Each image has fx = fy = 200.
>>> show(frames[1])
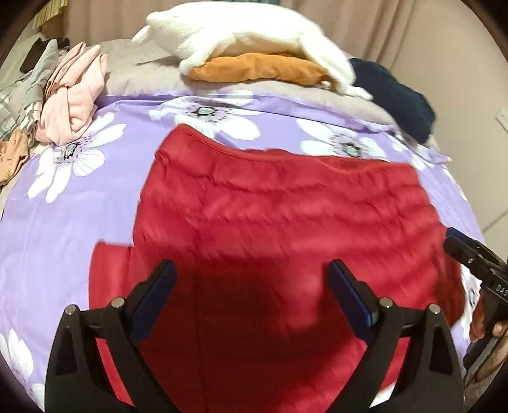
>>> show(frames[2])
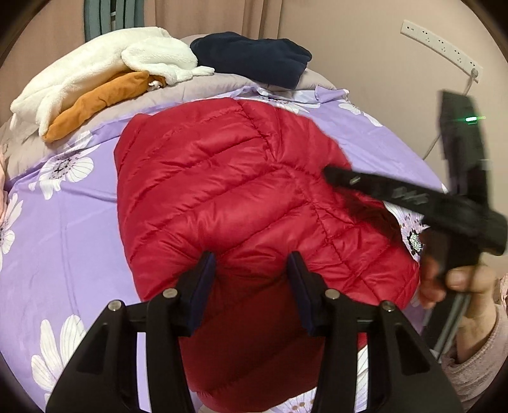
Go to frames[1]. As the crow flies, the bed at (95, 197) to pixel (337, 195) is 0.306 meters.
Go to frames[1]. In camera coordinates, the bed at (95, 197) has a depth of 0.210 meters.
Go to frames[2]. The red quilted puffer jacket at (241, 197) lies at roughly 0.121 meters from the camera.
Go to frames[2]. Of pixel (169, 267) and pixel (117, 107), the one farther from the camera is pixel (117, 107).
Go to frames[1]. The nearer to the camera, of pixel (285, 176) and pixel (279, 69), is pixel (285, 176).
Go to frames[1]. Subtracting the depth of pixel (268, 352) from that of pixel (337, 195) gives 0.073 meters.
